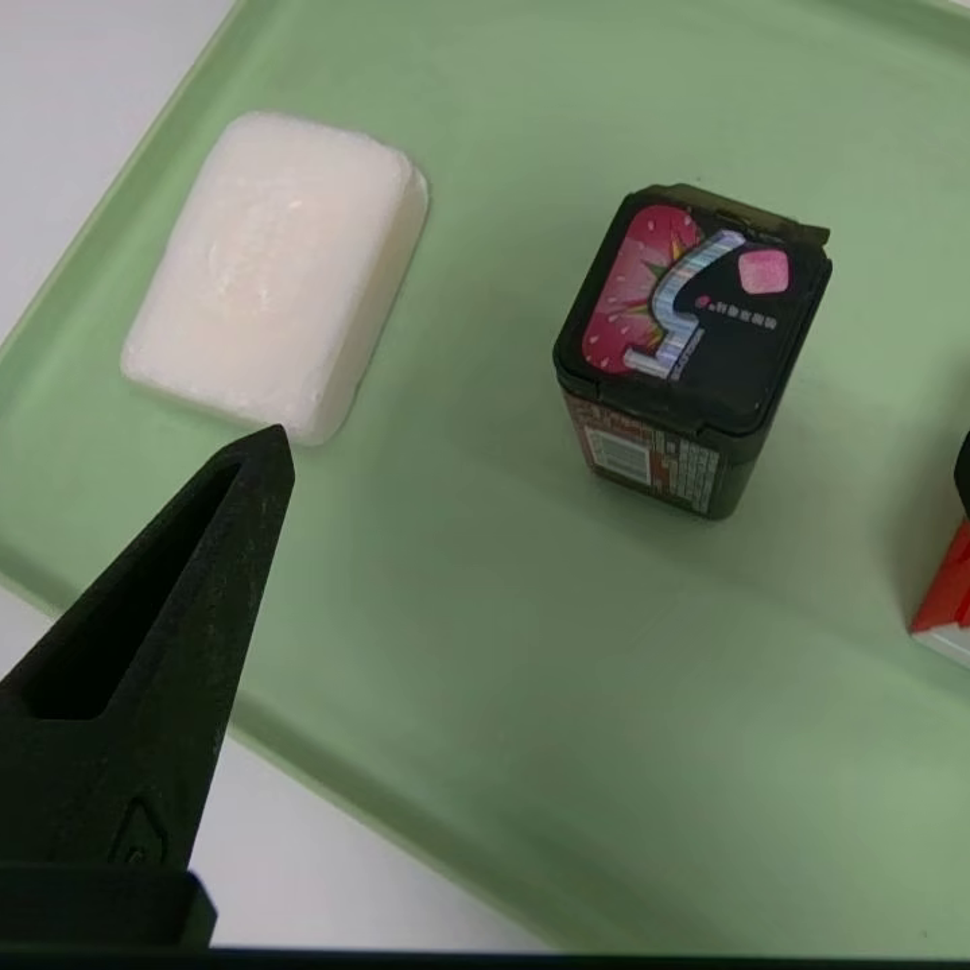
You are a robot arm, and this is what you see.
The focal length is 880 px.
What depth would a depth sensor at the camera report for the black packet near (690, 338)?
15.8 cm.
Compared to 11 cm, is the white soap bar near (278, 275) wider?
No.
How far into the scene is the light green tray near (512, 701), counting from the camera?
22.7 cm.
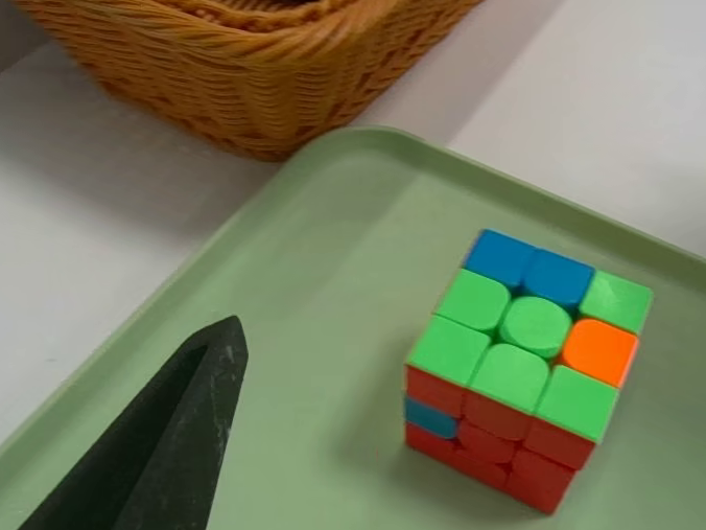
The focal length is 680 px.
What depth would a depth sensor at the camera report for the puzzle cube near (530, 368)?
18.1 cm.
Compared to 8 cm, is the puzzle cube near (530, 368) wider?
No.
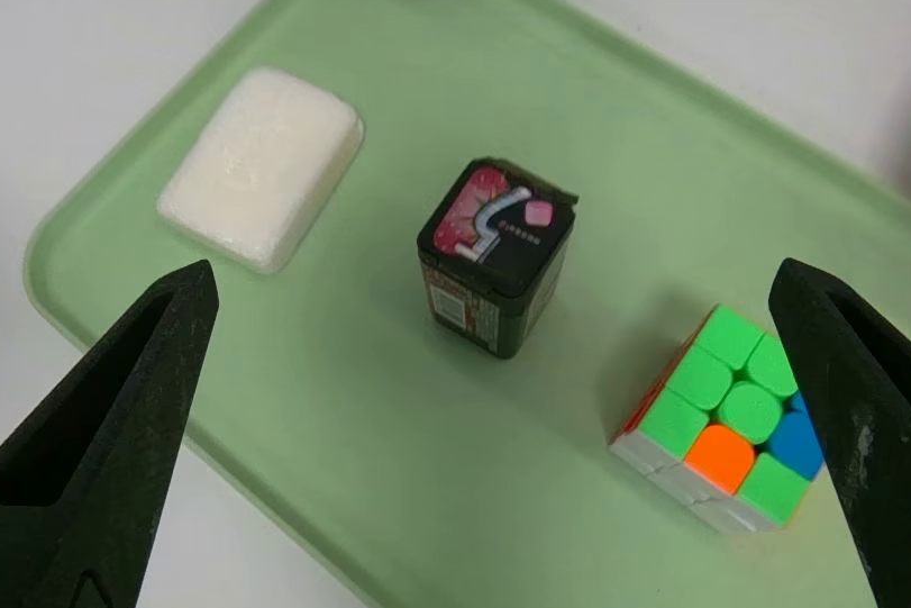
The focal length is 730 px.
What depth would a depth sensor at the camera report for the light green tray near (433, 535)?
29.0 cm.
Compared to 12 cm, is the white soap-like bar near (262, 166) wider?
No.
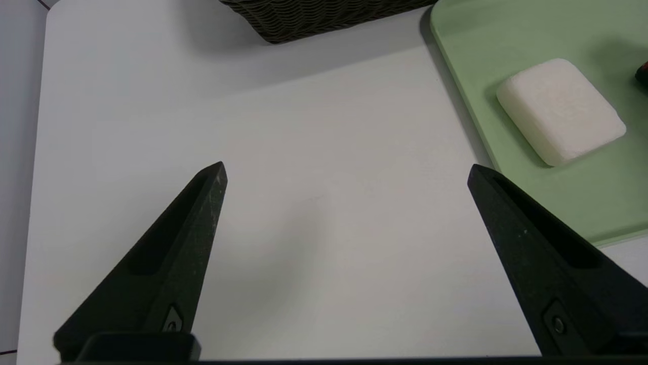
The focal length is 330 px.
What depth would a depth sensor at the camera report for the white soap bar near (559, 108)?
25.9 cm.
